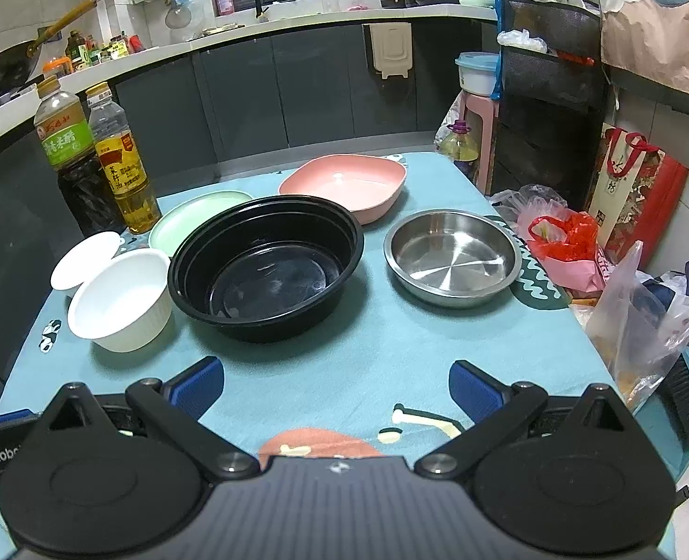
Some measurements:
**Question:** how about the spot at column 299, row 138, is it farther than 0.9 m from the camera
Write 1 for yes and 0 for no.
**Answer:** 1

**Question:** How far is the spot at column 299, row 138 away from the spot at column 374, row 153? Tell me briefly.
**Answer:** approx 0.41 m

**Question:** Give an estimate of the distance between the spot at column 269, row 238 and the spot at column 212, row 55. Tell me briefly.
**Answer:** Estimated: 1.51 m.

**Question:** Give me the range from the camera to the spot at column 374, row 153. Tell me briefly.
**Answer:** Somewhere near 1.78 m.

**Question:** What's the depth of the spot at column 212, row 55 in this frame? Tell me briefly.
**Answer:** Somewhere near 1.32 m.

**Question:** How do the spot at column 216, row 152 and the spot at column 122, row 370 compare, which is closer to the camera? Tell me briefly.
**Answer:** The spot at column 122, row 370 is nearer.

